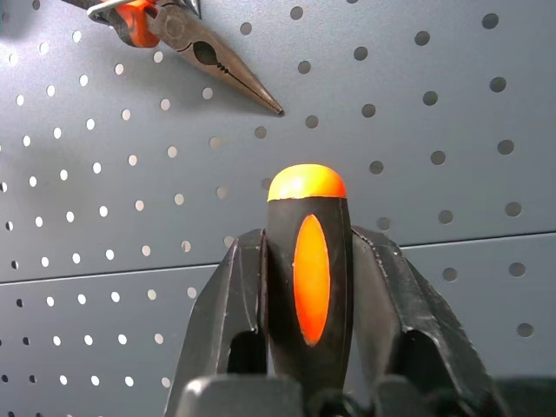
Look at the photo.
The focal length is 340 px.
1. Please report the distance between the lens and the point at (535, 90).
150 millimetres
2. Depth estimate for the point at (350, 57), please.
169 millimetres
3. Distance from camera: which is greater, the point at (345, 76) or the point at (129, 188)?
The point at (129, 188)
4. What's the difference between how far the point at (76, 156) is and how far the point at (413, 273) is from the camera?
143 millimetres
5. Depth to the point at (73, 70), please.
214 millimetres
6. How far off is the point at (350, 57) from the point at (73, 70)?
172 millimetres
